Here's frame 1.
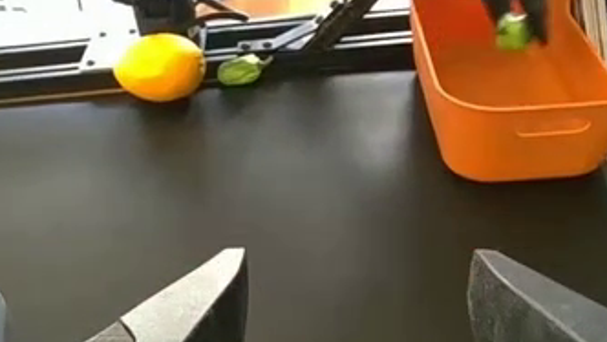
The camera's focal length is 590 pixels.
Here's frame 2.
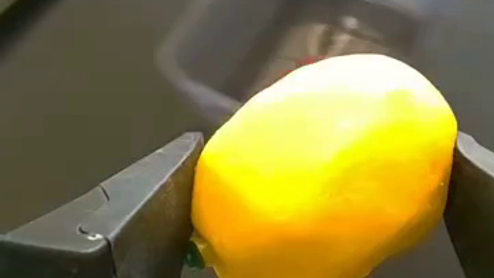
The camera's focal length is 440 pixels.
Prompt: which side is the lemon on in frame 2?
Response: Right

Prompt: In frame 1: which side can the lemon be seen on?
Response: Left

